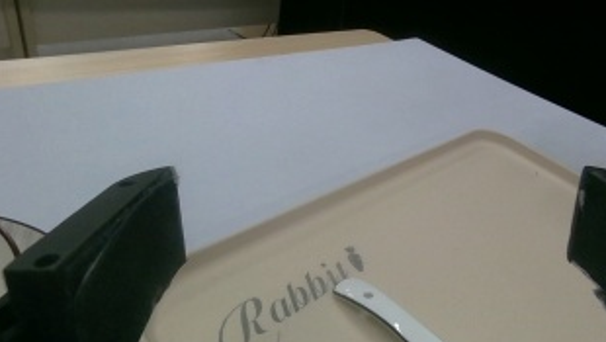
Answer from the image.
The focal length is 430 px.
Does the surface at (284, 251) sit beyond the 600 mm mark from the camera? No.
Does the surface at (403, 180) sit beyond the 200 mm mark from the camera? Yes.
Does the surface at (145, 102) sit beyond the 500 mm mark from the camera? No.
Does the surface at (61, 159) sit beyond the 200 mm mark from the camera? Yes.
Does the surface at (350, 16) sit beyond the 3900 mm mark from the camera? No.
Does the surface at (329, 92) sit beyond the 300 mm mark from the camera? Yes.
